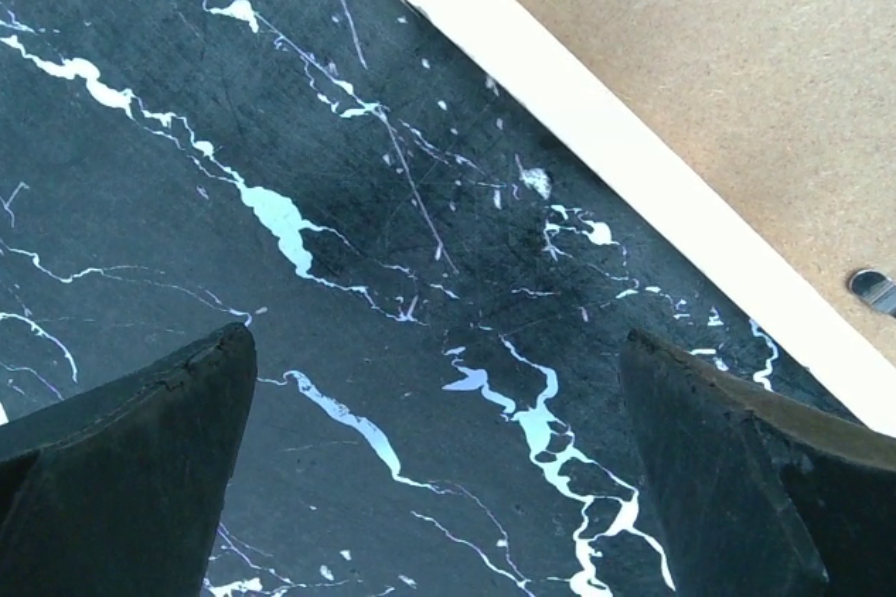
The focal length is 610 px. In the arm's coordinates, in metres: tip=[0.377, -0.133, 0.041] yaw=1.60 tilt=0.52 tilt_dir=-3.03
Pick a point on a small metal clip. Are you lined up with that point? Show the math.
Small metal clip: at (869, 285)
Where the gripper would land: (439, 298)
Error right in the image ≈ 0.108 m
Error up in the image ≈ 0.012 m
Image right, in the arm's axes = (cos(yaw), sin(yaw)) = (cos(1.60), sin(1.60)) = (-0.029, 1.000)
Image up, in the arm's axes = (-sin(yaw), cos(yaw)) = (-1.000, -0.029)
Move = error right × image right + error up × image up = 0.108 × (-0.029, 1.000) + 0.012 × (-1.000, -0.029) = (-0.015, 0.108) m
Target = tip + move = (0.377, -0.133) + (-0.015, 0.108) = (0.362, -0.025) m
Distance to move = √((-0.015)² + 0.108²) = 0.109 m
Lined up (within 0.02 m)? 0.109 ≥ 0.02, so no
